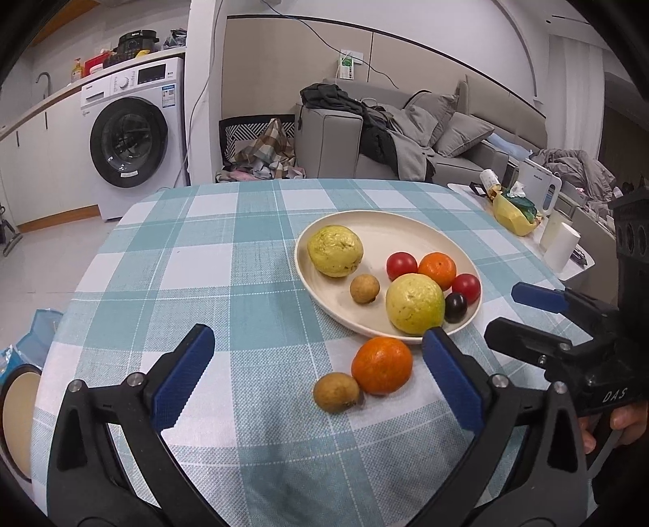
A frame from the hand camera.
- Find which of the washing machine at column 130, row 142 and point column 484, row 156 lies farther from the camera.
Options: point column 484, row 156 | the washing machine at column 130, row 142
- point column 484, row 156
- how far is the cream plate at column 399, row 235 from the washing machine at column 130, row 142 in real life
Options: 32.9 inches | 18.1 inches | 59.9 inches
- 59.9 inches
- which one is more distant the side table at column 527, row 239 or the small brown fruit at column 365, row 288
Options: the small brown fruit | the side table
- the side table
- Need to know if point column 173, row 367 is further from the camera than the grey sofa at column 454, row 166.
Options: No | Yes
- No
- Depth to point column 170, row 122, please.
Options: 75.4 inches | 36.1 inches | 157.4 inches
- 36.1 inches
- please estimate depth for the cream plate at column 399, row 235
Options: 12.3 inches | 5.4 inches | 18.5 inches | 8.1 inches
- 12.3 inches
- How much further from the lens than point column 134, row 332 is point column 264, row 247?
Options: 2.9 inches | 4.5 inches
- 4.5 inches
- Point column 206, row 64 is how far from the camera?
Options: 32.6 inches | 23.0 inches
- 32.6 inches
